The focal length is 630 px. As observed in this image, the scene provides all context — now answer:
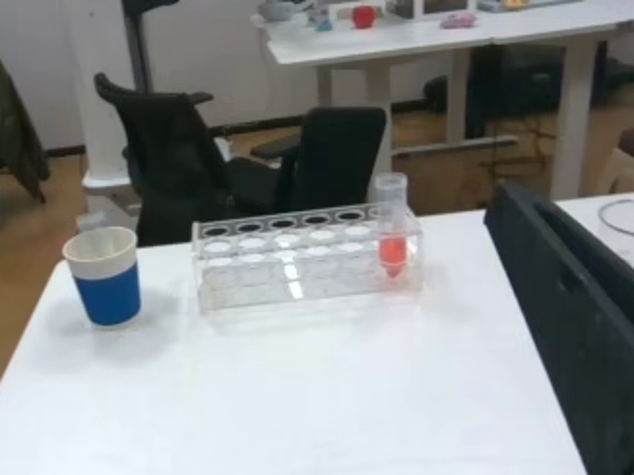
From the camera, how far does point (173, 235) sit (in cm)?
148.2

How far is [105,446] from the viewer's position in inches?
19.53

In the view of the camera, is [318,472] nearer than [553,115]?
Yes

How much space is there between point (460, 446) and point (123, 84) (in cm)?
191.1

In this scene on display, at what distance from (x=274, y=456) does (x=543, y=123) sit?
315.6cm

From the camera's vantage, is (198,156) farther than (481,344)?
Yes

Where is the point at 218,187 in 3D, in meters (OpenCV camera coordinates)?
(-0.211, -0.106, 1.313)

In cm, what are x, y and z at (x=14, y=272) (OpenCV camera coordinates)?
(-114.9, 13.6, 222.5)

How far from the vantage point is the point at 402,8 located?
223.4 centimetres

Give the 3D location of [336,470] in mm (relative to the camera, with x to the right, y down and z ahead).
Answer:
(12, 172, 478)

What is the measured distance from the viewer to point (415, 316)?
650 mm

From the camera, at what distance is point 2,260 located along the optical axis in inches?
91.62

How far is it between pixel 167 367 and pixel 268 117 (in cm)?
317.3

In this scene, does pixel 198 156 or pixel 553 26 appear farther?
pixel 553 26

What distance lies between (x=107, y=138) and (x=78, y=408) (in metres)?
1.823

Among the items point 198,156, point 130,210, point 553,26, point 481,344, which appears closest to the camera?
point 481,344

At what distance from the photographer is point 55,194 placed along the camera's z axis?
9.561 ft

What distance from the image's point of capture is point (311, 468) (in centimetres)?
47.9

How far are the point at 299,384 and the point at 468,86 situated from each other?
2.905 metres

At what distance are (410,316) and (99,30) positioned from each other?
1765 mm

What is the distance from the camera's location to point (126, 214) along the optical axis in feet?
7.400

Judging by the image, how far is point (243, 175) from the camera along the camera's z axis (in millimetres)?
1703

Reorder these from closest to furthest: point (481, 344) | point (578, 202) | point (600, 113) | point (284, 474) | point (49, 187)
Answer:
point (284, 474)
point (481, 344)
point (578, 202)
point (49, 187)
point (600, 113)
